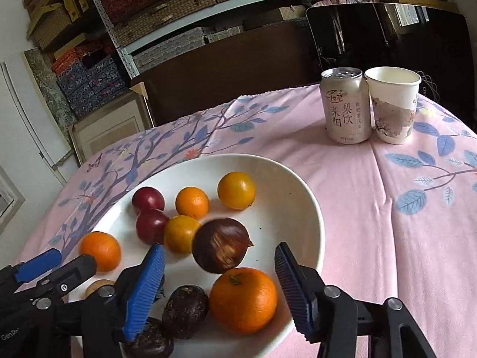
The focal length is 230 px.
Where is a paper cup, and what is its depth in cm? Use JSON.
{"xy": [393, 103], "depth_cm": 18.5}
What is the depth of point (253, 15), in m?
0.90
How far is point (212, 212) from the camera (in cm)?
24.5
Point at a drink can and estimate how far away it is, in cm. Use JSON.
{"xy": [343, 105], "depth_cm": 22.4}
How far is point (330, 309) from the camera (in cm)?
6.5
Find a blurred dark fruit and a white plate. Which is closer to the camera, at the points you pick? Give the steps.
Blurred dark fruit: pixel (221, 244), depth ≈ 15.7 cm
White plate: pixel (293, 196), depth ≈ 19.5 cm
Comparison: 15.7 < 19.5
Closer to the camera: blurred dark fruit
